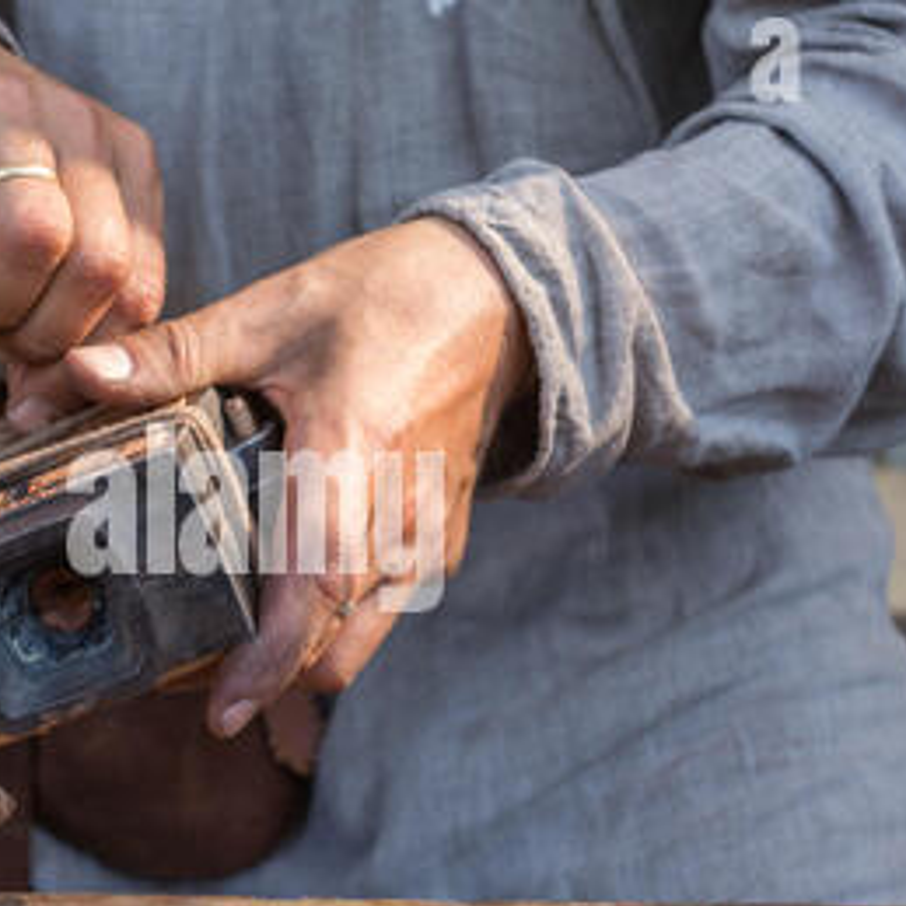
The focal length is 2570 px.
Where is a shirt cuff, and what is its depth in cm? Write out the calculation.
Location: (568, 323)
Endpoints: (519, 162), (613, 463)
Size in pixels = sqrt((613 - 519)^2 + (463 - 162)^2) = 315 px
Actual size: about 11.5 cm
Distance = focal length * actual size / size in pixels = 2570 * 11.5 / 315 = 93.8 cm
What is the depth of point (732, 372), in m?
0.988
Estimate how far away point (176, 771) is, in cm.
112.5
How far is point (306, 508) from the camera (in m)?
0.877
